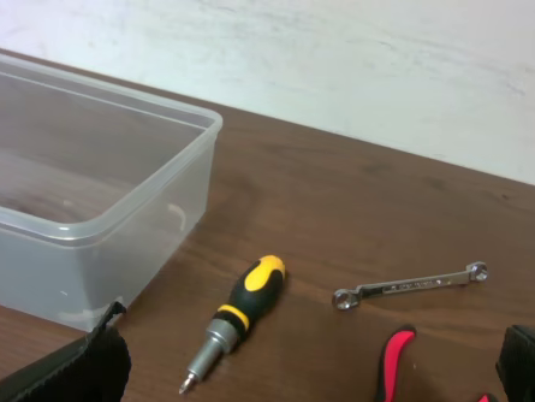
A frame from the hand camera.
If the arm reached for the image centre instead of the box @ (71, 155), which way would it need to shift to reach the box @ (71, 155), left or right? Left
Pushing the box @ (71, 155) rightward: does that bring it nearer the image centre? Yes
